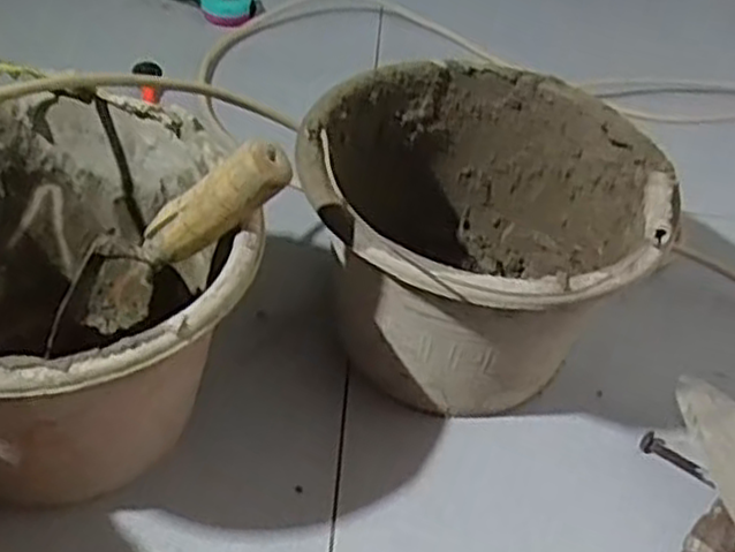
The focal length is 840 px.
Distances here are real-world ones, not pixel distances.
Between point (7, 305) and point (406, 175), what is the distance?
352 mm

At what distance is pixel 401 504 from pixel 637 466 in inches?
7.94

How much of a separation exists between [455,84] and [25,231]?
374 millimetres

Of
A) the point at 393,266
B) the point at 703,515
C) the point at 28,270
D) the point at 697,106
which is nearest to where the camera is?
the point at 393,266

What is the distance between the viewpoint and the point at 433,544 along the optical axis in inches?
23.32

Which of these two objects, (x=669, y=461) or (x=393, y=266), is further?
(x=669, y=461)

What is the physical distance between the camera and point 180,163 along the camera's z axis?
0.62m

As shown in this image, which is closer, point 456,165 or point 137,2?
point 456,165

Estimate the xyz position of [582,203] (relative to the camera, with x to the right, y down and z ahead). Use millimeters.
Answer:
(186, -63, 724)

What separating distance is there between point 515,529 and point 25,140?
0.46 meters

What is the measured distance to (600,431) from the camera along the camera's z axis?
0.69m

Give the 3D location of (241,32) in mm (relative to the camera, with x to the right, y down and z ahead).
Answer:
(-167, -323, 1130)

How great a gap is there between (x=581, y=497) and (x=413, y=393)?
0.15m

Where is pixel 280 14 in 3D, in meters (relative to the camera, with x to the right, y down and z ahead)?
(-0.116, -0.351, 1.141)

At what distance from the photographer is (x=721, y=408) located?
647mm

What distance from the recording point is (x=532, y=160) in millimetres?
756

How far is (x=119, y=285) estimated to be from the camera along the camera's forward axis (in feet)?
2.33

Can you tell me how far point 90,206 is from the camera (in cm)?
67.1

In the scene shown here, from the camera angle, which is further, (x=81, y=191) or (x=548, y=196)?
(x=548, y=196)

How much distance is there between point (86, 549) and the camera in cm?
57.6

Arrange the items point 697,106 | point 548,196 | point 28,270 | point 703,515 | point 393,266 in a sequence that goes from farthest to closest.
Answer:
point 697,106
point 548,196
point 28,270
point 703,515
point 393,266

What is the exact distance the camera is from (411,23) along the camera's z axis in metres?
1.19

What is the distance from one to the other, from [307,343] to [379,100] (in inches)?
8.57
